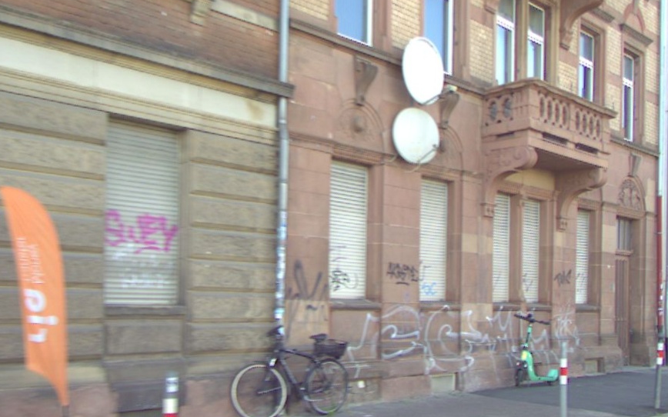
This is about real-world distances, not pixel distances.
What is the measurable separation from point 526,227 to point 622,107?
2830 mm

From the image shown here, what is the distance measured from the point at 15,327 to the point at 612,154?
13.9m

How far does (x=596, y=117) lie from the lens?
14899 mm

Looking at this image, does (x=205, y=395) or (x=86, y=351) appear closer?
(x=86, y=351)

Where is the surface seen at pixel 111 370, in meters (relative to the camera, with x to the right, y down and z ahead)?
(-2.33, 1.62, 7.68)

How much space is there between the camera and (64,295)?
6.64m

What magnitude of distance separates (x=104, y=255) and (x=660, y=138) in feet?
50.6

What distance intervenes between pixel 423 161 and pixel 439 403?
357 cm

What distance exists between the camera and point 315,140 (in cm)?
1035

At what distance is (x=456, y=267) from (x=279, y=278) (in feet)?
14.5

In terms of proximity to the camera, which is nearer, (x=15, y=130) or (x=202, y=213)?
(x=15, y=130)

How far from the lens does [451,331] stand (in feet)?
41.6

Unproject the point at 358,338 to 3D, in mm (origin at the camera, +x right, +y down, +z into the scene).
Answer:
(327, 1766, 10894)

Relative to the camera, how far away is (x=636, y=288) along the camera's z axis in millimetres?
18795

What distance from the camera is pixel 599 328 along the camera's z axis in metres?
16.7

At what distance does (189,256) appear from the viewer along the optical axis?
865cm

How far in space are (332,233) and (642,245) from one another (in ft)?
34.6

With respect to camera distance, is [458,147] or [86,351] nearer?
[86,351]

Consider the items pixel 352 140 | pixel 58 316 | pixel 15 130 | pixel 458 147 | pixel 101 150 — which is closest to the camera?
pixel 58 316

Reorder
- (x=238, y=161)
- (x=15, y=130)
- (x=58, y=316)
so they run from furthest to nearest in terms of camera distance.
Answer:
(x=238, y=161) > (x=15, y=130) > (x=58, y=316)

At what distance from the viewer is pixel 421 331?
11963mm

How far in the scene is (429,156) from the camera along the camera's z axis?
1171 cm

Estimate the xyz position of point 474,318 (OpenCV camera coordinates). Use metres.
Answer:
(2.29, 1.77, 13.08)
